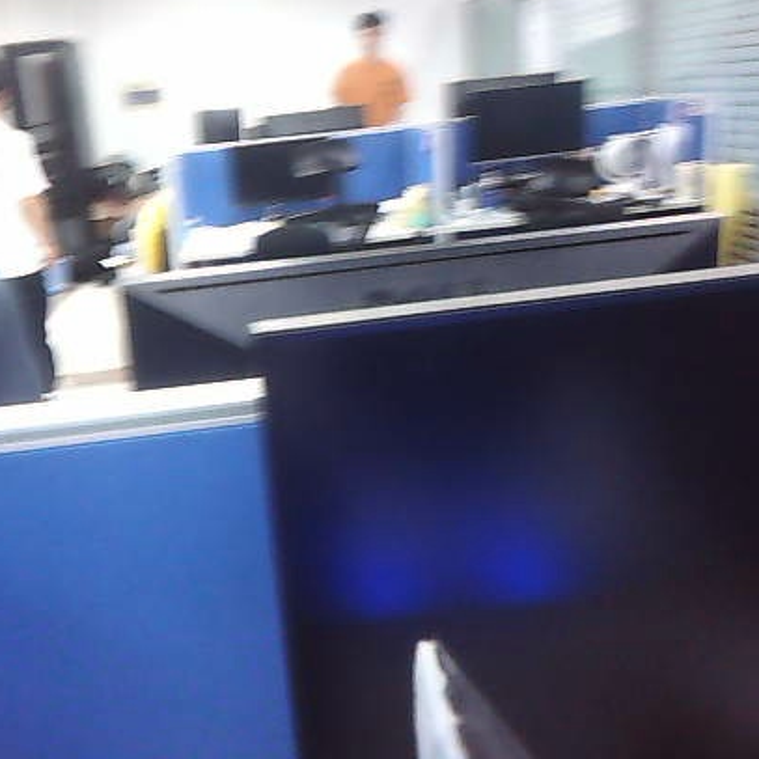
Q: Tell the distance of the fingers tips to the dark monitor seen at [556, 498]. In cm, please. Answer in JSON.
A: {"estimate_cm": 42.4}
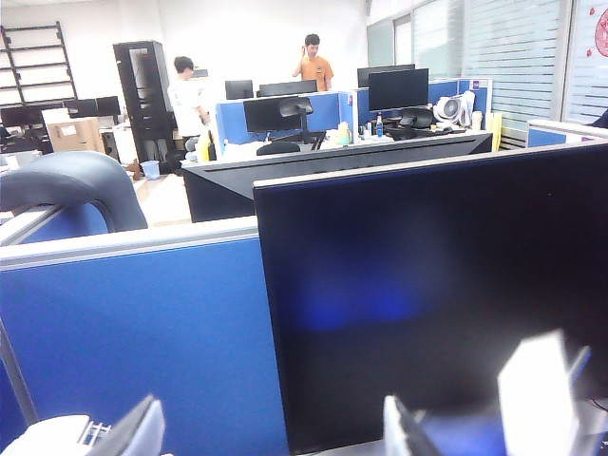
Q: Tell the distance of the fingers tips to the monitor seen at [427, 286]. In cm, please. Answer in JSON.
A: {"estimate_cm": 43.4}
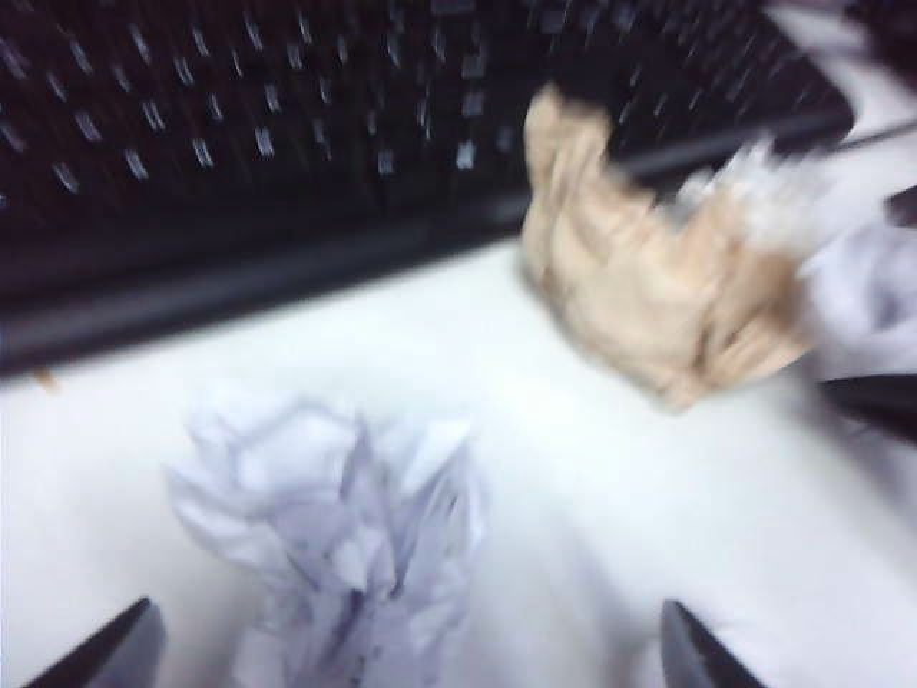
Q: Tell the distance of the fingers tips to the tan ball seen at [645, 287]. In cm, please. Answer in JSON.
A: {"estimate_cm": 12.1}
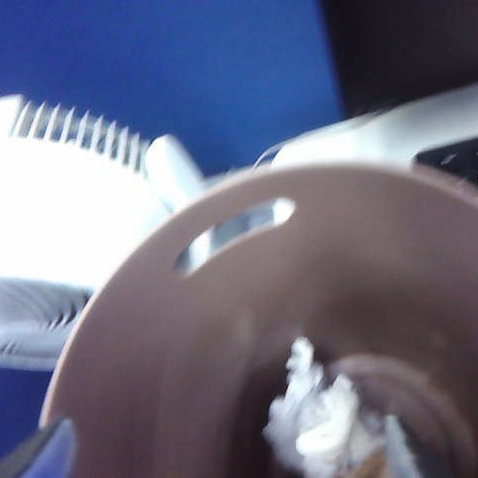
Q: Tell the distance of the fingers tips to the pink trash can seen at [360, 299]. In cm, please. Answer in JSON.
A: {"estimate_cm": 19.4}
